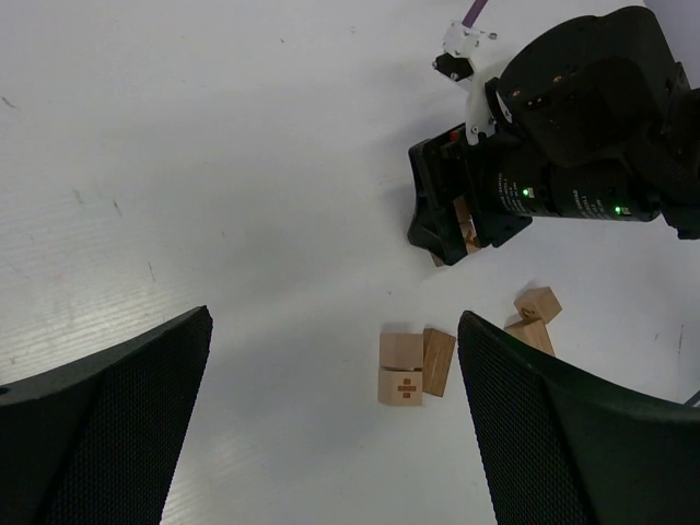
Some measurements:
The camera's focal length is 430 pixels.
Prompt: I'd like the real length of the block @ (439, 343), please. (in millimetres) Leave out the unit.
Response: 59

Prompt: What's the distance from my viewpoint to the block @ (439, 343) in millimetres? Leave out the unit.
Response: 411

